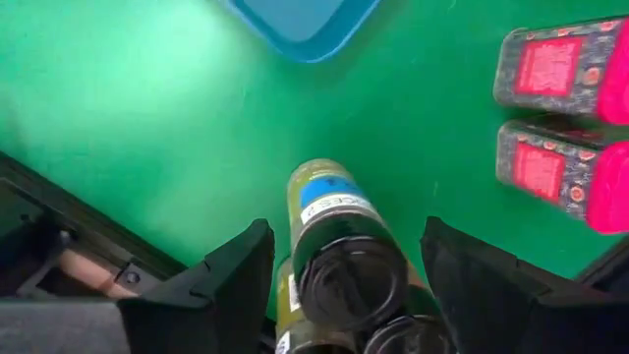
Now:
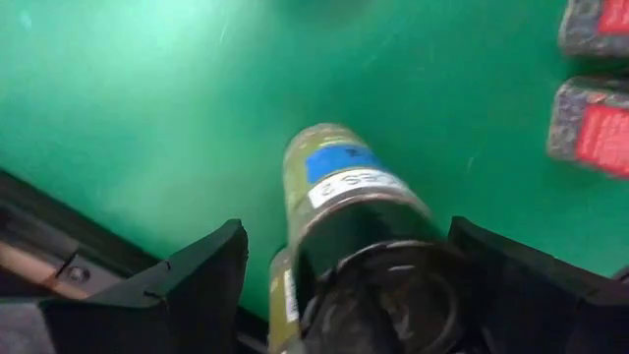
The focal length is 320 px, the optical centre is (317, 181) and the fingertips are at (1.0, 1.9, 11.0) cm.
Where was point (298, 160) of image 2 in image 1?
[294, 190]
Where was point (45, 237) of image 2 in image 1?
[106, 249]
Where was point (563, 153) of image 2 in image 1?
[507, 179]
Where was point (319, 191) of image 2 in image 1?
[306, 212]
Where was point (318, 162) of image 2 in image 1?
[307, 191]
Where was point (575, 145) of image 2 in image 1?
[513, 173]
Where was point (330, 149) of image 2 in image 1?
[316, 181]
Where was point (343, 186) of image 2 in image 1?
[321, 207]
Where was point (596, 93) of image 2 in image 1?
[520, 135]
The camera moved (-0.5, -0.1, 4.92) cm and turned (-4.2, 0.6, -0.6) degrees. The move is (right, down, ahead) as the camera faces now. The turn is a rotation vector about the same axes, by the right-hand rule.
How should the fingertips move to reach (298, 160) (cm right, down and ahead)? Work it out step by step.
In image 1: (294, 190)
Lens distortion: small
Corrected for the turn = (294, 190) rotated by (4.2, -0.6, 0.6) degrees = (291, 166)
Disparity in x = 291 - 298 = -7 px, too small to triangulate
Estimated depth: about 13.6 cm
Right of the camera = (x - centre x) * depth / focal length = (298 - 317) * 13.6 / 320 = -0.8 cm
Down from the camera = (y - centre y) * depth / focal length = (160 - 181) * 13.6 / 320 = -0.9 cm
Offset = (right, down, depth) - fingertips = (-0.8, -0.9, 13.6) - (1.0, 1.9, 11.0) = (-1.8, -2.8, 2.6) cm
Would the fingertips close on that exact spot? no
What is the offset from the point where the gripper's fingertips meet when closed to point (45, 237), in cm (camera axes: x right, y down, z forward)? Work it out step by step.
In image 1: (106, 249)
Lens distortion: small
Corrected for the turn = (106, 249) rotated by (4.2, -0.6, 0.6) degrees = (103, 223)
Disparity in x = 103 - 45 = 58 px
Pixels from centre = 103 - 317 = -214 px
Depth = (focal length * move right - pixels from centre * move ahead) / disparity = (320 * (-0.5) - (-214) * 4.92) / 58 = (-160 - (-1052.88)) / 58 = 892.88 / 58 = 15.4 cm
Right of the camera: about -13.3 cm
Down from the camera: about 2.7 cm
Offset = (right, down, depth) - fingertips = (-13.3, 2.7, 15.4) - (1.0, 1.9, 11.0) = (-14.3, 0.8, 4.4) cm
Would the fingertips close on that exact spot? no
